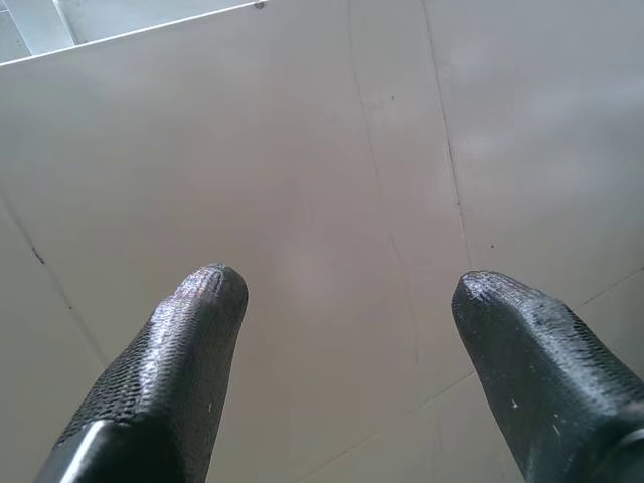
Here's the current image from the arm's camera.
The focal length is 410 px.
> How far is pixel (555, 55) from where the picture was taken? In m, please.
0.25 metres, roughly.
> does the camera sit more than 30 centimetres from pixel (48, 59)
no
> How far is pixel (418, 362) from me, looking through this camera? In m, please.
The depth is 0.27 metres.
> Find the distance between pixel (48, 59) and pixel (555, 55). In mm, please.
I get 266 millimetres.
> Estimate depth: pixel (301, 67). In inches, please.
Around 7 inches.
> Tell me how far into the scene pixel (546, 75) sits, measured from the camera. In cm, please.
Close to 25 centimetres.
